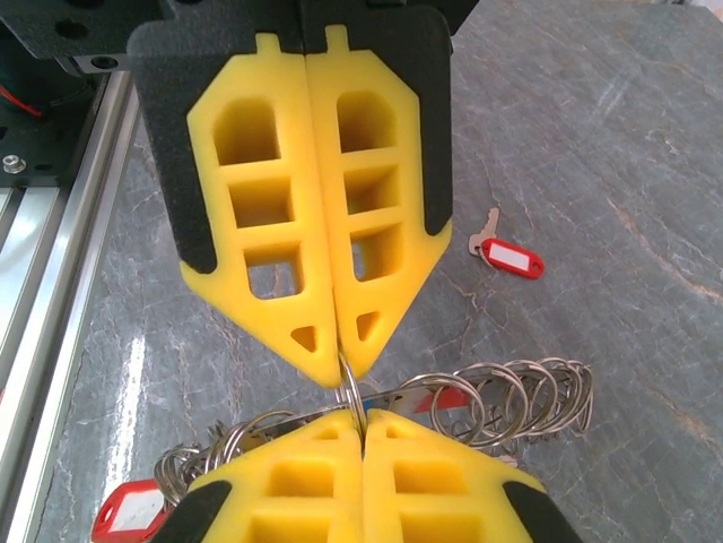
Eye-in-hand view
Horizontally speaking, is the red-tagged key at <508, 257> right of the tool tip? Yes.
Along the approach direction, how far must the gripper still advance to reach the red-tagged key at <508, 257>? Answer in meters. A rough figure will do. About 0.22 m.
